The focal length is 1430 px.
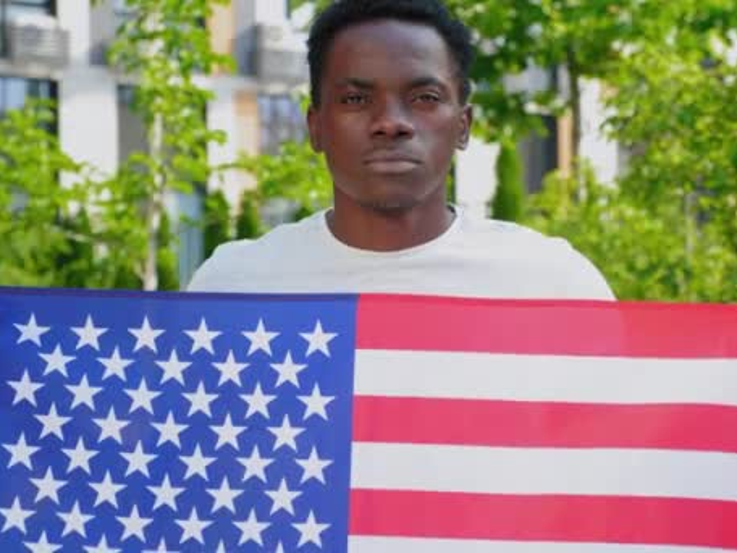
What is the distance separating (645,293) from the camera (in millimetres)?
8181

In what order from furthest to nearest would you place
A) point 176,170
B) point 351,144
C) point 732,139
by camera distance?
point 176,170
point 732,139
point 351,144

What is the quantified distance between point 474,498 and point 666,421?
419mm

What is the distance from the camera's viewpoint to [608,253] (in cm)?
936

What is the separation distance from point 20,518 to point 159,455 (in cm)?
31

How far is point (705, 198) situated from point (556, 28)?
6.41 feet

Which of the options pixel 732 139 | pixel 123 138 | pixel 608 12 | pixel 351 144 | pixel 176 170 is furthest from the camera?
pixel 123 138

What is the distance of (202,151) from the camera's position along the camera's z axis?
892 cm

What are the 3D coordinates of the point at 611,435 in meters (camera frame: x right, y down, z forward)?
(0.49, 0.32, 2.88)

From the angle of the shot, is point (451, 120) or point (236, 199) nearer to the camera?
point (451, 120)

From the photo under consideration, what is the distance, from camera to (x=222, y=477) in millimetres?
2873

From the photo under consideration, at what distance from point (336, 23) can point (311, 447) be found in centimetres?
84

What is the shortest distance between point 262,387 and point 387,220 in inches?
16.9

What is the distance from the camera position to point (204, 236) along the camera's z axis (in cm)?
1715

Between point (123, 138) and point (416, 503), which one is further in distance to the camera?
point (123, 138)

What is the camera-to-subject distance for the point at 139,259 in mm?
9023

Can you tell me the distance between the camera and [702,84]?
23.6ft

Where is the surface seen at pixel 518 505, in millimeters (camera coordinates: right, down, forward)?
(298, 455, 2847)

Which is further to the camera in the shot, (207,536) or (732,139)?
(732,139)

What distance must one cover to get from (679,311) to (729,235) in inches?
176

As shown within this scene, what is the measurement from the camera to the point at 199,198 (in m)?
22.1

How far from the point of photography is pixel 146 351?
2.93 meters

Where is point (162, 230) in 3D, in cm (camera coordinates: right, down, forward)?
(-149, -33, 1032)
